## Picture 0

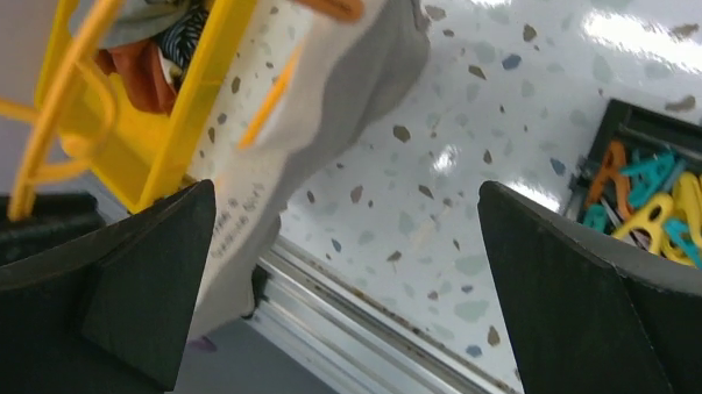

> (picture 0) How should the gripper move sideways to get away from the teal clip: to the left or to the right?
left
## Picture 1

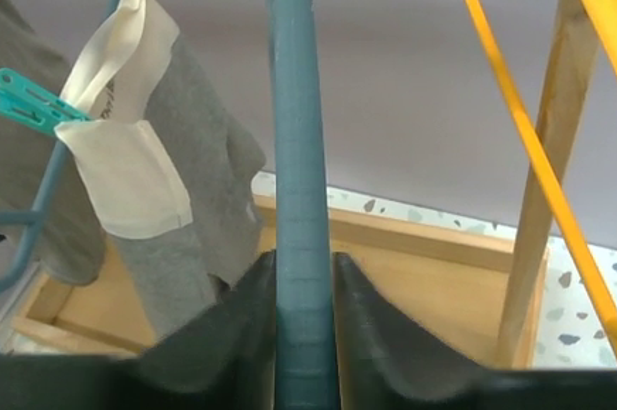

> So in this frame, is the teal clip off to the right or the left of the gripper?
left
